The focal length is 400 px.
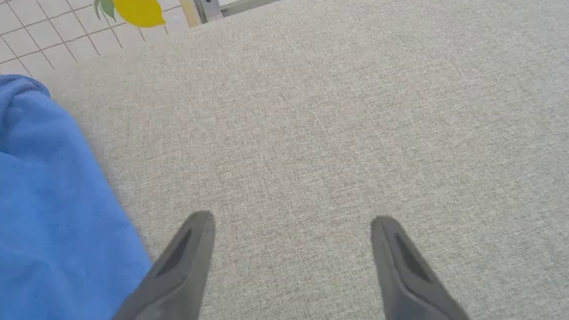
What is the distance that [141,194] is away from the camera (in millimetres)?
208

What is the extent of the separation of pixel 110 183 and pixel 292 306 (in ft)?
0.411

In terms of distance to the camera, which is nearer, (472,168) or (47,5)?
(472,168)

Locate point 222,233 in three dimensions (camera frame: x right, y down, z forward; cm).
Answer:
(-2.9, 3.5, 18.4)

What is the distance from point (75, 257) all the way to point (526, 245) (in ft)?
0.646

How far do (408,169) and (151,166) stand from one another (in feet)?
0.451

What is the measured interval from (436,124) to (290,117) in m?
0.080

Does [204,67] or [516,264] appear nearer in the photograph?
[516,264]

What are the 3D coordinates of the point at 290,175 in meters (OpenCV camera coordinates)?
(0.004, 0.008, 0.203)

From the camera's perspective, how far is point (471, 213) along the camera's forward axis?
0.176 metres

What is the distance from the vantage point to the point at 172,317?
76 mm

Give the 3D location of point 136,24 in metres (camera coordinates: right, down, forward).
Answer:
(-0.294, -0.270, 0.807)

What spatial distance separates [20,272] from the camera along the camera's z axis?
0.158 meters

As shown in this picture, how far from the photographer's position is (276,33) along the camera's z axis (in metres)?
0.309

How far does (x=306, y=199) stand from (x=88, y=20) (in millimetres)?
762

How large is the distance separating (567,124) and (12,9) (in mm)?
870

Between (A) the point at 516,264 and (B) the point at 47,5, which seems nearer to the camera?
(A) the point at 516,264

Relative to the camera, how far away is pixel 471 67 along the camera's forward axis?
24.7 centimetres

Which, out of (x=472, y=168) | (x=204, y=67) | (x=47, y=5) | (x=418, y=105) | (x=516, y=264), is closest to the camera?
(x=516, y=264)

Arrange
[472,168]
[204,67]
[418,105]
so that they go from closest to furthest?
[472,168] < [418,105] < [204,67]

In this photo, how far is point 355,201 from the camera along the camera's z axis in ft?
0.616

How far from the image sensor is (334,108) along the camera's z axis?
0.235 metres

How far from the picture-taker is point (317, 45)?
28.5 centimetres
